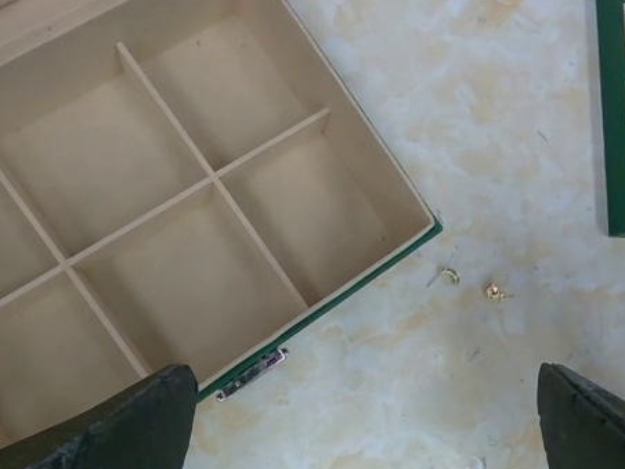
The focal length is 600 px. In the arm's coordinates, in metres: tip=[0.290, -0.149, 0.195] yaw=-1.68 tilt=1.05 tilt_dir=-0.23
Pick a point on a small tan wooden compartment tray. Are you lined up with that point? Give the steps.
Small tan wooden compartment tray: at (96, 222)
Spot straight below the gripper: (291, 390)
Gap right in the picture ≈ -0.104 m
Gap up in the picture ≈ 0.084 m
Picture right, in the arm's axes = (cos(yaw), sin(yaw)) = (cos(-1.68), sin(-1.68)) = (-0.109, -0.994)
Picture up, in the arm's axes = (-sin(yaw), cos(yaw)) = (0.994, -0.109)
Move = gap right × picture right + gap up × picture up = -0.104 × (-0.109, -0.994) + 0.084 × (0.994, -0.109) = (0.095, 0.094) m
Goal = tip + move = (0.290, -0.149) + (0.095, 0.094) = (0.385, -0.055) m
Length of the move = √(0.095² + 0.094²) = 0.134 m
Lined up (within 0.02 m)? 0.134 ≥ 0.02, so no
